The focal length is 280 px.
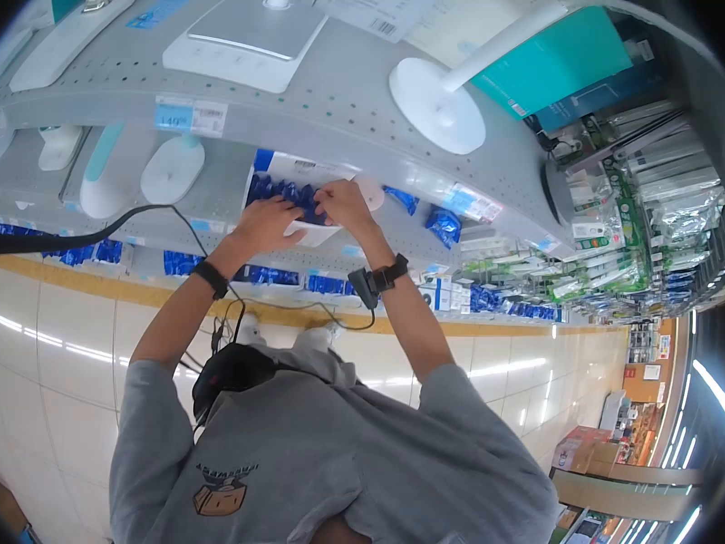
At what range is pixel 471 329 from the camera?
6.323 feet

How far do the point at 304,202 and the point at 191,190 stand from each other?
0.885 ft

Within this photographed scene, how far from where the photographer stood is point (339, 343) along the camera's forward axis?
76.00 inches

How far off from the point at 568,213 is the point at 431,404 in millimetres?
515

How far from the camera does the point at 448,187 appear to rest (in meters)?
0.336

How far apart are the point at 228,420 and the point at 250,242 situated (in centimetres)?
27.0

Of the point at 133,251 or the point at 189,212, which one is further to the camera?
the point at 133,251

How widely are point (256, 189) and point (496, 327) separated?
6.984 ft

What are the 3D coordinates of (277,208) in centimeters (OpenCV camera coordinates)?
(-13.9, -10.5, 44.0)

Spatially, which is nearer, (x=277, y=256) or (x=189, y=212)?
(x=189, y=212)

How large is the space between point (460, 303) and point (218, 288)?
1.557 metres

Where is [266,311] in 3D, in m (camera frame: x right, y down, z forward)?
(-0.513, 0.211, 1.430)

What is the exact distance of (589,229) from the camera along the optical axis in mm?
573

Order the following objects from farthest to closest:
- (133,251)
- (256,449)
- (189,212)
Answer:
1. (133,251)
2. (189,212)
3. (256,449)

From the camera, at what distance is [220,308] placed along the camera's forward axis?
4.238ft

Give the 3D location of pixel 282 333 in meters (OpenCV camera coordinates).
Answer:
(-0.384, 0.296, 1.293)

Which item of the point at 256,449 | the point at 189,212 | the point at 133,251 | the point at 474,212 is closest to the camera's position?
the point at 256,449

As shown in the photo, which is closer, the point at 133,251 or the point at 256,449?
the point at 256,449

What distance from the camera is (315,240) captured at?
25.05 inches

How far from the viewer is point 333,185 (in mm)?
484

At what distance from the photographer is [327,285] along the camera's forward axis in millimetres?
1226

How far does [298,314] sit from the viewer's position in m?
1.492

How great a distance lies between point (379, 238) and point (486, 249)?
0.597m
